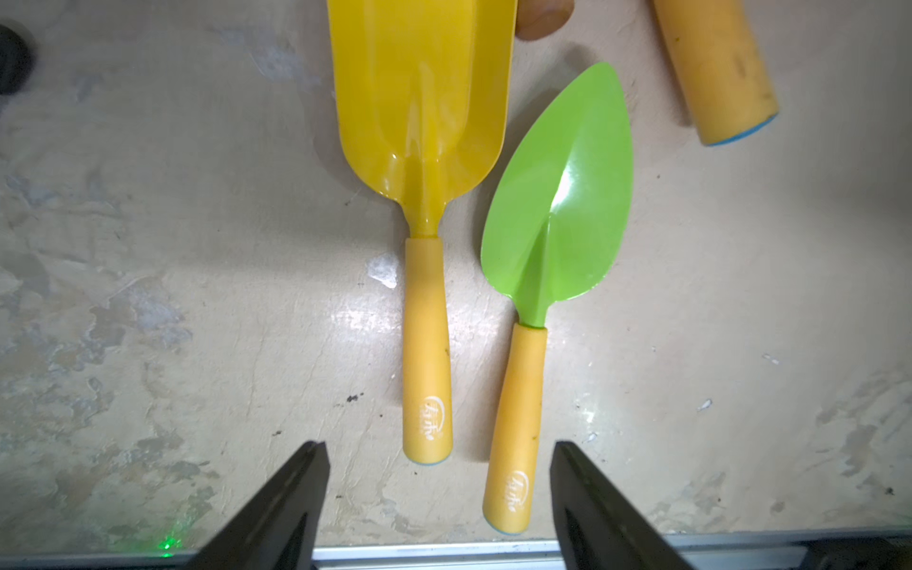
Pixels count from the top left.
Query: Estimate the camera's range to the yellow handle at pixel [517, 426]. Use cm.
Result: Estimated at 16.1cm.
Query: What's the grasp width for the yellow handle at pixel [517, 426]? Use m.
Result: Close to 0.022m.
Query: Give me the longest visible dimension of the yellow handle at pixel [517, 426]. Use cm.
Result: My estimate is 9.9cm.
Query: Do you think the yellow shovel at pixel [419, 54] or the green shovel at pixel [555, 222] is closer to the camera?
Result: The yellow shovel.
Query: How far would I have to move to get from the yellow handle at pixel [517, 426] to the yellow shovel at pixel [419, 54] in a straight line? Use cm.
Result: Approximately 16.0cm.
